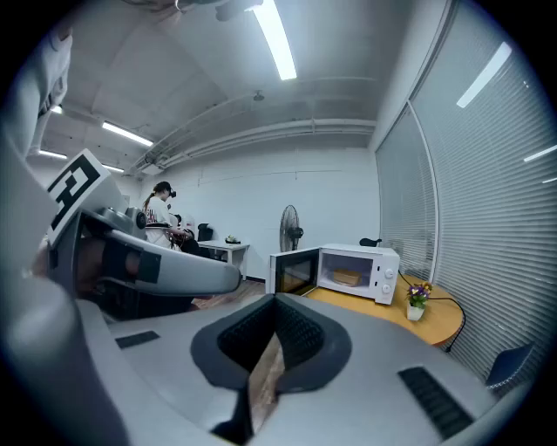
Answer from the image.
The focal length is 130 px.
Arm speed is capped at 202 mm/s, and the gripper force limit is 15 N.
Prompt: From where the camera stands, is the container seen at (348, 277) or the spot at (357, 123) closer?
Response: container seen at (348, 277)

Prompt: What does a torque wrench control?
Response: How tightly a fastener is turned

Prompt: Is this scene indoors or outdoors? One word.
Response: Indoors

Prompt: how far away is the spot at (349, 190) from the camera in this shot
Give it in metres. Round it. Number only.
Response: 2.0

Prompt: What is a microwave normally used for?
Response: It is used to heat or cook food quickly.

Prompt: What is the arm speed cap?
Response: The arm speed is capped at 202 mm/s.

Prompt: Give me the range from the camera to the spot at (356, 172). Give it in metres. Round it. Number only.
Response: 2.0

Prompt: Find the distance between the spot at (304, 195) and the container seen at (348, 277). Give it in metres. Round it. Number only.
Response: 1.8

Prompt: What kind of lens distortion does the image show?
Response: Wide-angle fisheye distortion

